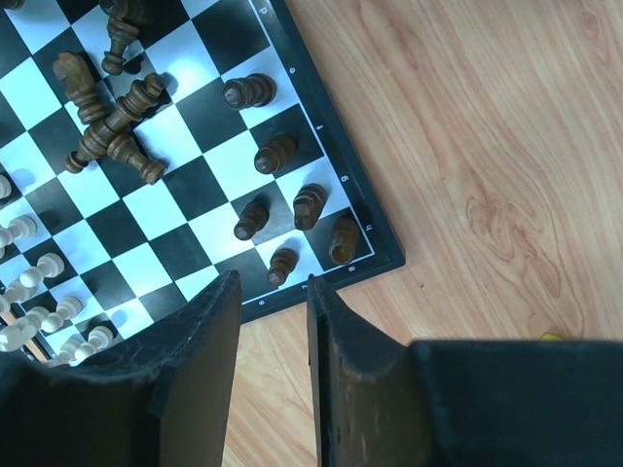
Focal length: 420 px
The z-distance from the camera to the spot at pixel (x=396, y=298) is 274 mm.
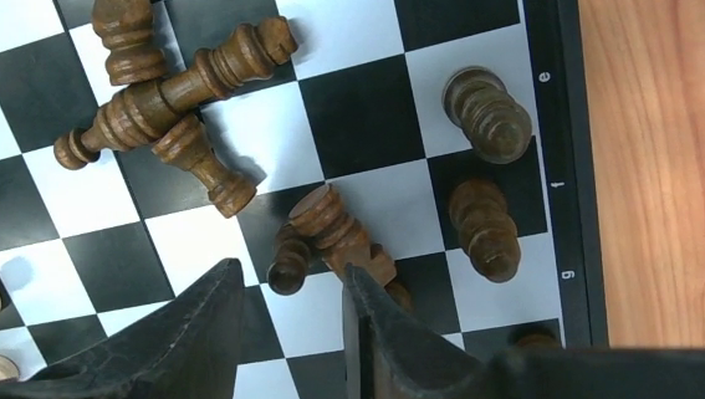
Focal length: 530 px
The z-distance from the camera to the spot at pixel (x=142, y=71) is 143 mm.
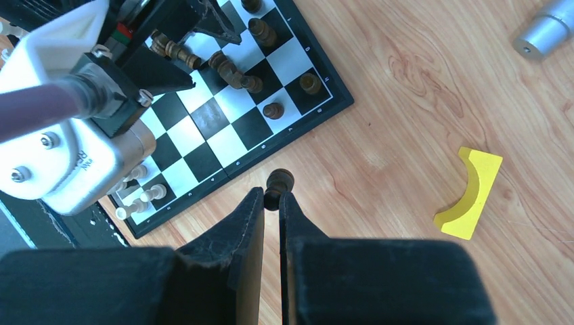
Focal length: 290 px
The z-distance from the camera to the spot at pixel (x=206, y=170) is 298 mm.
